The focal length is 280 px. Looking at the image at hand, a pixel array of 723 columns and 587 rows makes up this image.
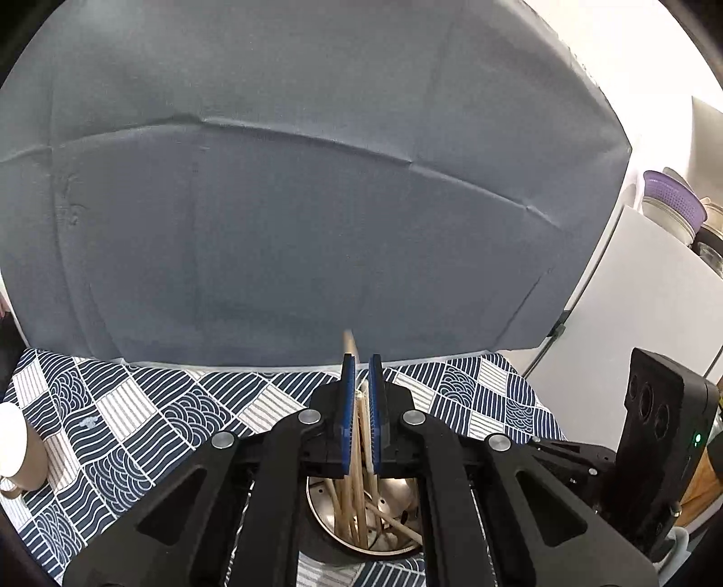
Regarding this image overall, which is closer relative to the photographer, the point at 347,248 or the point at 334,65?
the point at 334,65

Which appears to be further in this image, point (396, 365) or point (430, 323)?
point (396, 365)

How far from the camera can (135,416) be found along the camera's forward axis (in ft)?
0.782

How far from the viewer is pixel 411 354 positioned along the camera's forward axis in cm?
46.7

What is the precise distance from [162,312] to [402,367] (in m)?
0.382

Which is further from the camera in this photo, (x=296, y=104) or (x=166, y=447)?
(x=166, y=447)

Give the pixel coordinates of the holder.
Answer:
(316,497)

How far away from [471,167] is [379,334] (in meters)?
0.264

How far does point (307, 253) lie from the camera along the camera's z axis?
0.289 metres

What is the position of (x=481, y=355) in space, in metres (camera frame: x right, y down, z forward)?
(0.263, 0.131, 0.555)

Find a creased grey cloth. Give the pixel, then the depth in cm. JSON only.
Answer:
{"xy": [316, 181], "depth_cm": 24.5}

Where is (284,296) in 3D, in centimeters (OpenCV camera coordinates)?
(-8.8, 0.2, 31.3)

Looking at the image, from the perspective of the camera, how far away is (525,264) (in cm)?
42.2

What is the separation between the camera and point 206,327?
0.302 meters

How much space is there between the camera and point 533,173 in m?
0.312

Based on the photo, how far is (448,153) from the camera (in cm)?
26.5

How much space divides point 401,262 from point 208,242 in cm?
22.3

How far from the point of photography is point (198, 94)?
159 millimetres

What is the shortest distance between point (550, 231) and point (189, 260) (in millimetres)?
535
